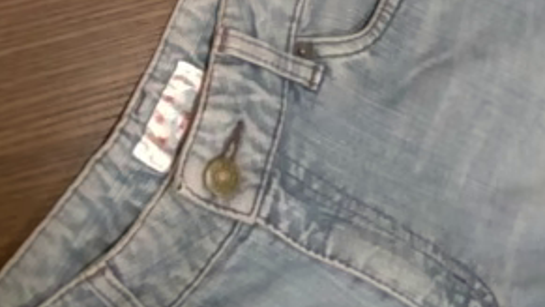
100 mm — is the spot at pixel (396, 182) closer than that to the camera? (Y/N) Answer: N
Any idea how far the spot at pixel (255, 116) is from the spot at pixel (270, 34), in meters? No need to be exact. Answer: 0.04 m
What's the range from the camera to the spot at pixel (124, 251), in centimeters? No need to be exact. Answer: 27 cm
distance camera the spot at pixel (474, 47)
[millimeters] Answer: 327 mm
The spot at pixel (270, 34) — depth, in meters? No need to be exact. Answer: 0.30 m
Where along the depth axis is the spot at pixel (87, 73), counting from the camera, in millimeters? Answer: 272 mm
